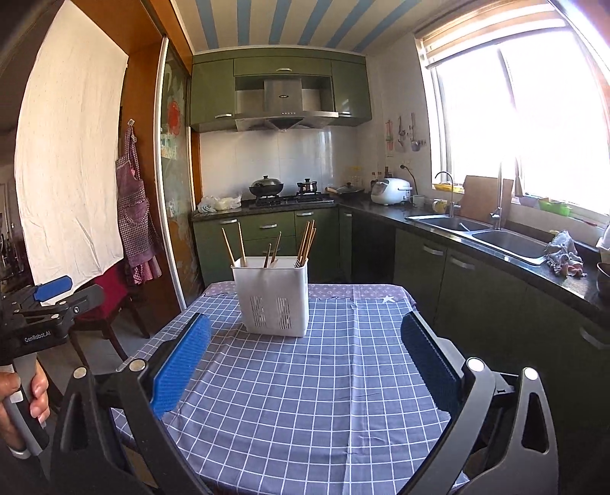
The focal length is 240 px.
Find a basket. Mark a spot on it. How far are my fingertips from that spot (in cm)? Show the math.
Where the fingertips would meet: pixel (305, 316), depth ≈ 12.9 cm
Basket: pixel (274, 296), depth ≈ 43.8 cm
Forward = object depth − fingertip depth = 43.8 − 12.9 = 30.9 cm
Right of the fingertips ≈ -5.6 cm
Down from the fingertips ≈ 4.9 cm
Distance = √(forward² + right² + down²) = √(30.9² + (-5.6)² + 4.9²) = 31.8 cm
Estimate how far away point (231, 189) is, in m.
2.30
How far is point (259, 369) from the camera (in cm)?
37.7
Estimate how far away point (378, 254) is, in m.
1.46
